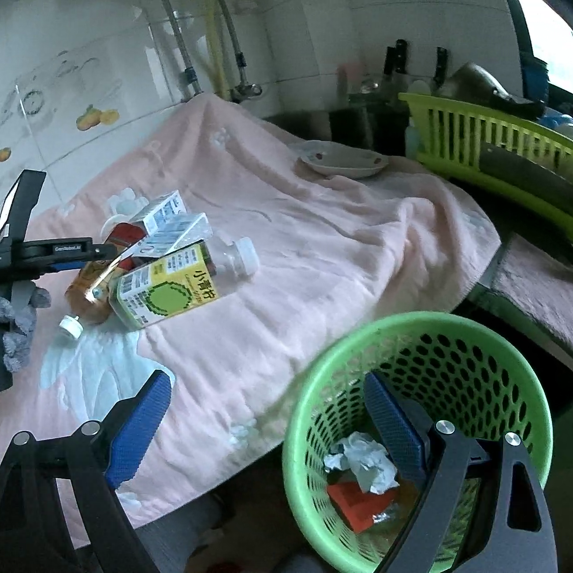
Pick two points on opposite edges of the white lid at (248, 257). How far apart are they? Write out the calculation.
Actual span ≈ 3.9 cm
Edges: (241, 238), (255, 272)
Apparent span = √((255 - 241)² + (272 - 238)²) = 37 px
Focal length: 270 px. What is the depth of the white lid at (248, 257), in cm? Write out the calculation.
Depth = focal length × actual span / apparent span = 270 × 3.9 / 37 = 28.5 cm
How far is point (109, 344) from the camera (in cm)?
28.0
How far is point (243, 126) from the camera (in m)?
0.494
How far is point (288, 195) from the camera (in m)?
0.444
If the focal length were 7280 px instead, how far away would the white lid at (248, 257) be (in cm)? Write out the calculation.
Depth = focal length × actual span / apparent span = 7280 × 3.9 / 37 = 767.4 cm
